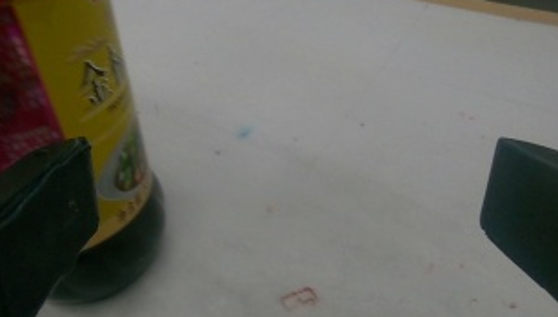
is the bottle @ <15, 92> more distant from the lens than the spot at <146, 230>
no
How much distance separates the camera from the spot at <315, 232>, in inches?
approximately 7.1in
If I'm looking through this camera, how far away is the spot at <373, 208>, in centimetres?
approximately 19.3cm
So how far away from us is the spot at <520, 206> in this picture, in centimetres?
approximately 8.5cm
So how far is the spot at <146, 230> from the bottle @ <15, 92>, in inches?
approximately 2.9in
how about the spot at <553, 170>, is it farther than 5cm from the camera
yes
